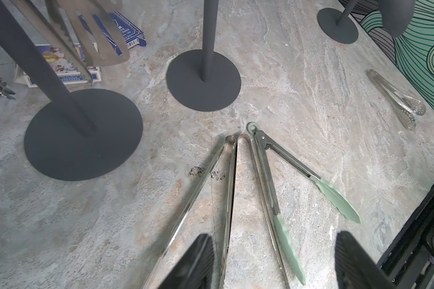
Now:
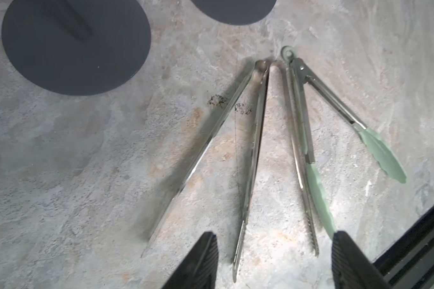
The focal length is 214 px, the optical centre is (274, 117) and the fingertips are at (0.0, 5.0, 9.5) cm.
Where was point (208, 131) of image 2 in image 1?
[188, 198]
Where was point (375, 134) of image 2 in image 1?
[328, 183]
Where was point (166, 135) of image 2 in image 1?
[152, 206]
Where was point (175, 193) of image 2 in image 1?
[159, 257]
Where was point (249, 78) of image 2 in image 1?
[222, 150]
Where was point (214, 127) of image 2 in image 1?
[194, 194]
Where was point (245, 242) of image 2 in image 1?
out of view
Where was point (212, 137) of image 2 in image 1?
[191, 203]
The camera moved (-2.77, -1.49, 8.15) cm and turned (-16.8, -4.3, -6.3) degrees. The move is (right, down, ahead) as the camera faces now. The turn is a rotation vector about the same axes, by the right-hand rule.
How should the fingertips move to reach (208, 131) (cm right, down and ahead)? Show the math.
In image 1: (188, 198)
Lens distortion: small
With the camera's turn undone = (188, 198) rotated by (16.8, 4.3, 6.3) degrees = (206, 123)
Disparity in y = 123 - 131 = -8 px, too small to triangulate
Depth ~ 27.3 cm
Right of the camera ~ -8.3 cm
Down from the camera ~ 1.6 cm
Offset = (right, down, depth) - fingertips = (-8.3, 1.6, 27.3) - (0.0, 5.0, 9.5) = (-8.3, -3.4, 17.8) cm
If I closed now, would that point be between the fingertips? no
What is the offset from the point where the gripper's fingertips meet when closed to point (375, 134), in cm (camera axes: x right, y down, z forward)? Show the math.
In image 1: (328, 183)
Lens distortion: small
With the camera's turn undone = (328, 183) rotated by (16.8, 4.3, 6.3) degrees = (338, 125)
Disparity in x = 338 - 375 = -37 px
Pixels from centre = 338 - 274 = 64 px
Depth = (focal length * move right - pixels from centre * move ahead) / disparity = (214 * (-2.77) - 64 * 8.15) / (-37) = (-592.78 - 521.6) / (-37) = -1114.38 / (-37) = 30.1 cm
Right of the camera = (x - centre x) * depth / focal length = (375 - 274) * 30.1 / 214 = 14.2 cm
Down from the camera = (y - centre y) * depth / focal length = (134 - 117) * 30.1 / 214 = 2.4 cm
Offset = (right, down, depth) - fingertips = (14.2, 2.4, 30.1) - (0.0, 5.0, 9.5) = (14.2, -2.6, 20.6) cm
If I closed now, would that point be between the fingertips? no
